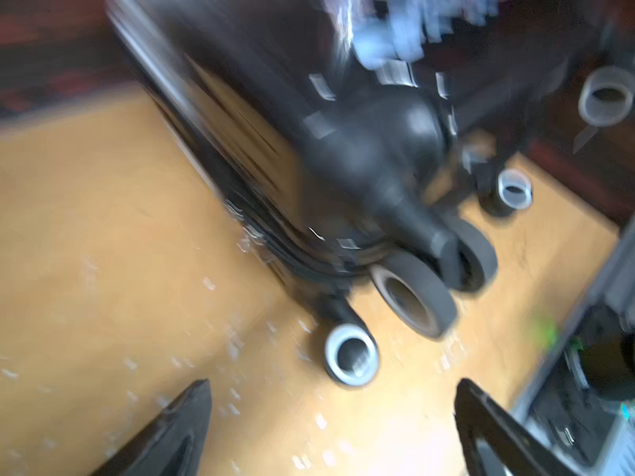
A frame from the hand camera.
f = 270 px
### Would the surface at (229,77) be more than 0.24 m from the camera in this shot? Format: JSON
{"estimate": false}

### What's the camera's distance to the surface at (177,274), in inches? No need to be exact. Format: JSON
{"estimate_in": 13}

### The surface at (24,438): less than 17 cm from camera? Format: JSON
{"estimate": false}

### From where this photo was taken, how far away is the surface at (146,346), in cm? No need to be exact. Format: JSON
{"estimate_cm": 28}

